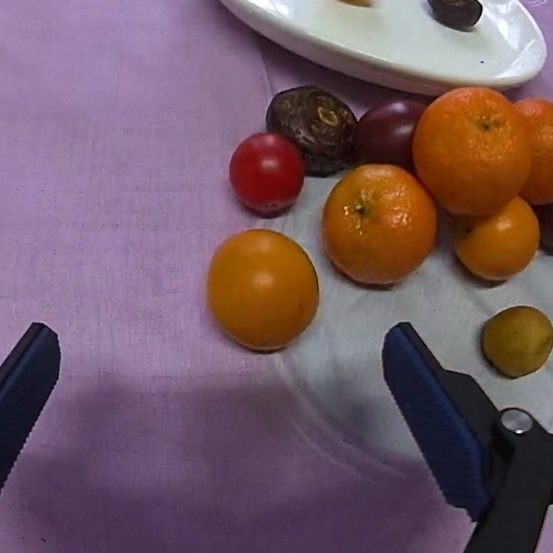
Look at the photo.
(1) Comparing the small yellow fruit seen at [517, 341] with the dark wrinkled fruit seen at [453, 2], which is smaller in real life?
Solution: The small yellow fruit.
(2) Is the big smooth orange seen at [261, 289] too wide to grasp if the fingers open to 6.2 centimetres? (Y/N)
Solution: N.
(3) is the big smooth orange seen at [261, 289] left or right of the small yellow fruit seen at [517, 341] in this picture?
Solution: Left.
(4) Camera directions only: what left/right, up/down and forward/back move takes the dark wrinkled fruit seen at [453, 2] to the big smooth orange seen at [261, 289]?
Solution: 15.2 centimetres left, 16.8 centimetres down, 12.9 centimetres back.
(5) In the image, is the dark wrinkled fruit seen at [453, 2] up or down from the small yellow fruit seen at [517, 341]?
Solution: Up.
(6) Which is it for the dark wrinkled fruit seen at [453, 2] to reach the small yellow fruit seen at [517, 341]: farther from the camera, or closer to it?
Solution: Closer.
